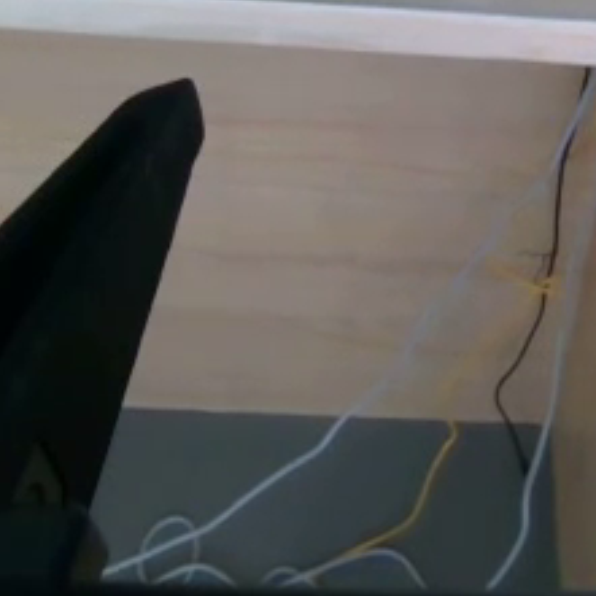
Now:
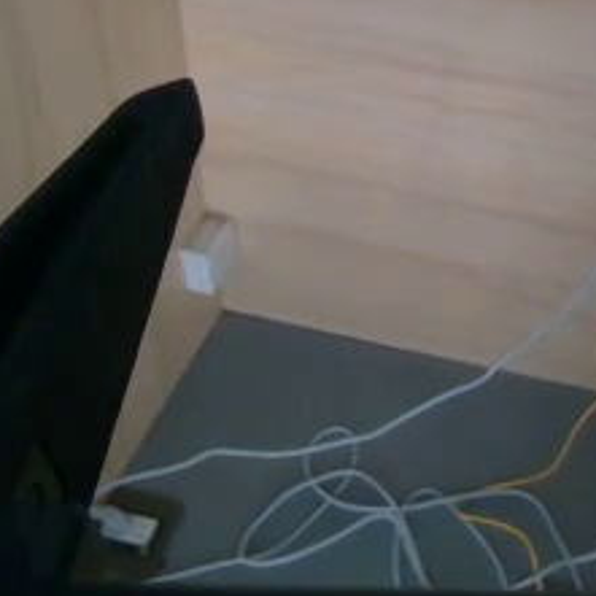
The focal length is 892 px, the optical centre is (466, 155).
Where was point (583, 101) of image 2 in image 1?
[388, 134]
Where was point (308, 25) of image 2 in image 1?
[63, 88]
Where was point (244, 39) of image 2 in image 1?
out of view
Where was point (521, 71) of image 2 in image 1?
[315, 111]
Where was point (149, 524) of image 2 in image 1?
out of view
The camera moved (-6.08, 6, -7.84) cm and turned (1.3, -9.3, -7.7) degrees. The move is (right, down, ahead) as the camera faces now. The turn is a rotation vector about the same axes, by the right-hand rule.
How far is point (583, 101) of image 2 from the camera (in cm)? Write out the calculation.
Match in image 1: (388, 134)
Lens distortion: small
Corrected for the turn = (388, 134) rotated by (-1.3, 9.3, 7.7) degrees = (535, 154)
Shift in y = 154 − 101 = 53 px
Pixels from centre = 154 − 155 = -1 px
Depth = (focal length × move down − pixels from centre × move ahead) ÷ shift = (892 × 6 − (-1) × (-7.84)) ÷ 53 = (5352 − 7.84) ÷ 53 = 5344.16 ÷ 53 = 100.8 cm
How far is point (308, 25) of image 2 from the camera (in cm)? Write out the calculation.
Match in image 1: (63, 88)
Lens distortion: small
Corrected for the turn = (63, 88) rotated by (-1.3, 9.3, 7.7) degrees = (237, 71)
Shift in x = 237 − 308 = -71 px
Pixels from centre = 237 − 466 = -229 px
Depth = (focal length × move right − pixels from centre × move ahead) ÷ shift = (892 × (-6.08) − (-229) × (-7.84)) ÷ (-71) = (-5423.36 − 1795.36) ÷ (-71) = -7218.72 ÷ (-71) = 101.7 cm
